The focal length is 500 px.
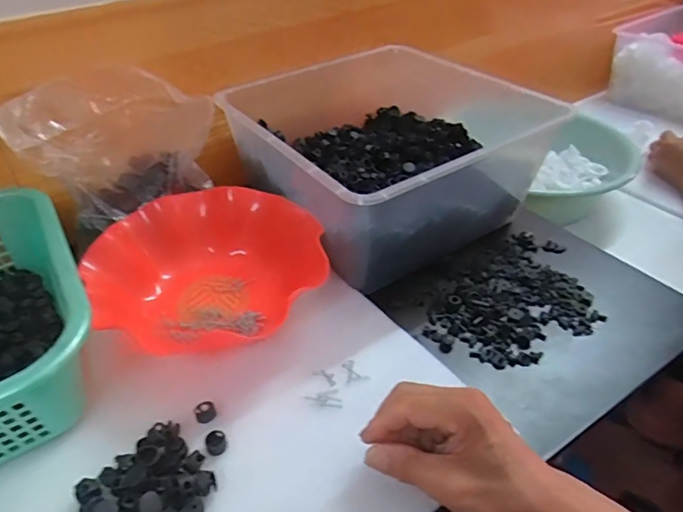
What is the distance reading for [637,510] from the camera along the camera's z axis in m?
0.34

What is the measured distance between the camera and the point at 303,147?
2.226ft

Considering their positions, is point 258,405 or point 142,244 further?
point 142,244

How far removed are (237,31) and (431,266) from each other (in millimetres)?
357

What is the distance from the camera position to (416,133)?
68.0 centimetres

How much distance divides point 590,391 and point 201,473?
32.9 cm

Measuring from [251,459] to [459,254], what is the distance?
335 mm

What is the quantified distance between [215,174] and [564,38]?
82.8 cm

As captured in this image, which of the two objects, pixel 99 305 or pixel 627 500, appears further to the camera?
pixel 99 305

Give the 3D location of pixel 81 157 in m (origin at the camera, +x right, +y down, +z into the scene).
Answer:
(-0.290, -0.110, 0.533)

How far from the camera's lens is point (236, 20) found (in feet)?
1.87

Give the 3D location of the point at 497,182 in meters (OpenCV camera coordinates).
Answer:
(0.202, -0.095, 0.664)

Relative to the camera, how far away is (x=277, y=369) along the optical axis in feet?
1.43

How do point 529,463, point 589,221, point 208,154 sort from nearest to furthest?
1. point 529,463
2. point 208,154
3. point 589,221

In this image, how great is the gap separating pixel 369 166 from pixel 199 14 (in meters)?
0.27

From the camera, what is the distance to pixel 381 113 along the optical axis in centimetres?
73.3

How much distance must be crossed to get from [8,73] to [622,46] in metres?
1.10

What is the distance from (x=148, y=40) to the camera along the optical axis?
51.2 centimetres

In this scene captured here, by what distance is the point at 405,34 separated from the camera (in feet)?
4.97

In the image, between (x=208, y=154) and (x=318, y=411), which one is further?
(x=208, y=154)

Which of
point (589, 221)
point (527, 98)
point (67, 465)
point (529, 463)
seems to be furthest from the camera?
point (589, 221)

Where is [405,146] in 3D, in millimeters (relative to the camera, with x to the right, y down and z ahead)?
(84, -148, 674)

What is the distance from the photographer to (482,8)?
3.970 feet
